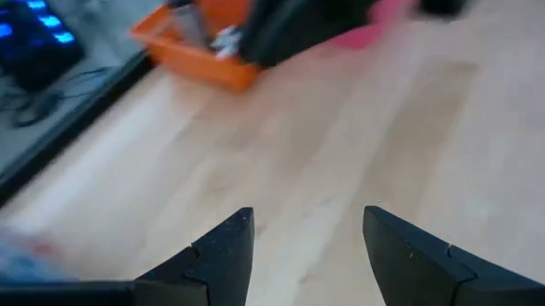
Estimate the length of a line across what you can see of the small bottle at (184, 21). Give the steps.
Actual size ~ 3.0 cm
Opposite edges: (175, 25), (201, 15)
Size in pixels = sqrt((201 - 175)**2 + (25 - 15)**2) = 28 px
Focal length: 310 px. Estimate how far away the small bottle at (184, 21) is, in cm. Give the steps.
Distance from the camera = focal length * actual size / size in pixels = 310 * 3.0 / 28 = 33.2 cm
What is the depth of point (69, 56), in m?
2.046
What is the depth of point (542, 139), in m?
0.239
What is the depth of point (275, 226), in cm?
24.2
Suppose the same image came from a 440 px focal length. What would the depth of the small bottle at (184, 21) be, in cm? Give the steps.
Distance from the camera = focal length * actual size / size in pixels = 440 * 3.0 / 28 = 47.1 cm
